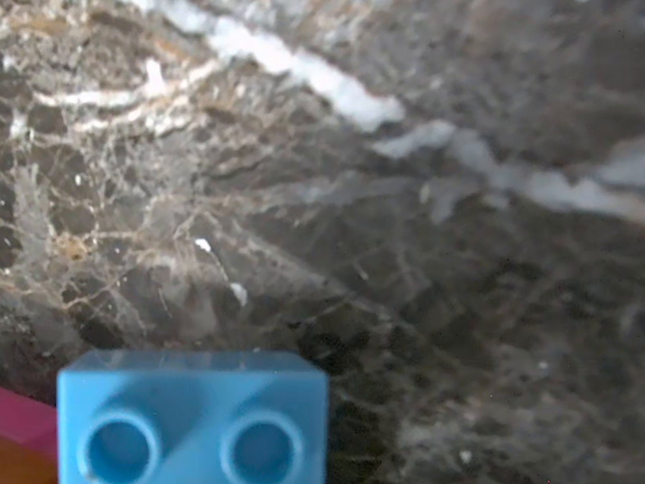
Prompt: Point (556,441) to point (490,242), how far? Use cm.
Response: Approx. 3.2 cm

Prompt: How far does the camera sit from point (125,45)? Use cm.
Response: Approx. 10.8 cm

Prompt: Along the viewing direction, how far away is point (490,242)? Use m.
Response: Approx. 0.094 m

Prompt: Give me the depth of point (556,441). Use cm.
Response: Approx. 9.2 cm

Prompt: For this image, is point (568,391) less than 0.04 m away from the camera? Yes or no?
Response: No

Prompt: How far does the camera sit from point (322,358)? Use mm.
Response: Approx. 101 mm

